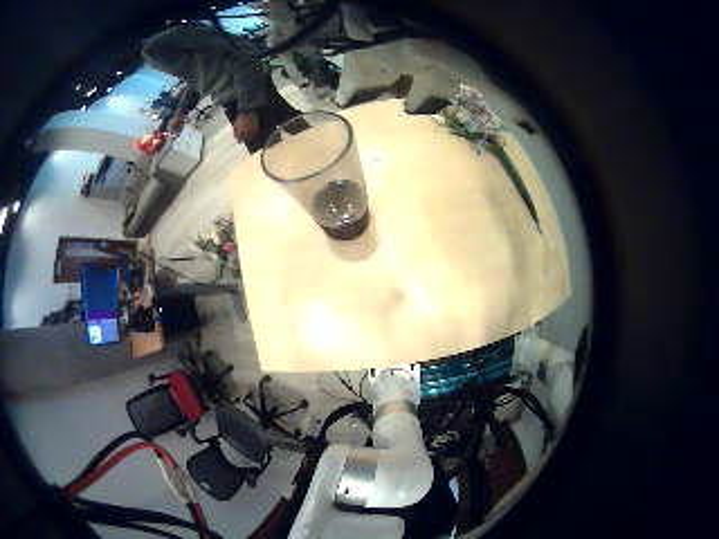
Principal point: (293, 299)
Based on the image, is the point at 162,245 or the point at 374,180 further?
the point at 162,245

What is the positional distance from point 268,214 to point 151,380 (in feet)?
5.921

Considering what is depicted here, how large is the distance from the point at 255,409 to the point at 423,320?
155.6cm

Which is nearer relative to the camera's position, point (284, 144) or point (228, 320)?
point (284, 144)

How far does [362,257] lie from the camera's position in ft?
1.208

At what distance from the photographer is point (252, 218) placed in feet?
1.648

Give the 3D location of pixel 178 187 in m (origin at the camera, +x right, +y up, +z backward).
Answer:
(-1.791, 1.753, -1.997)

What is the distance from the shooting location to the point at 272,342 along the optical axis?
493 millimetres

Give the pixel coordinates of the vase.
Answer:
(315, 176)

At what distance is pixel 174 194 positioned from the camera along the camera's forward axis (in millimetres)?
2051

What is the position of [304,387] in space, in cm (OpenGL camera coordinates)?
(9.8, -74.6, -130.8)

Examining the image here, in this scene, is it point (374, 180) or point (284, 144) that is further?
point (374, 180)

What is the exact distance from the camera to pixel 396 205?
32.2 centimetres

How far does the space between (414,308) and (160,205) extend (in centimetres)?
361.3

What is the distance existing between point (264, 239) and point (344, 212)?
301 mm

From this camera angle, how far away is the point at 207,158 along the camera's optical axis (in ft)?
5.544

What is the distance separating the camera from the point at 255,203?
1.626ft

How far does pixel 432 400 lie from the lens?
0.346 metres
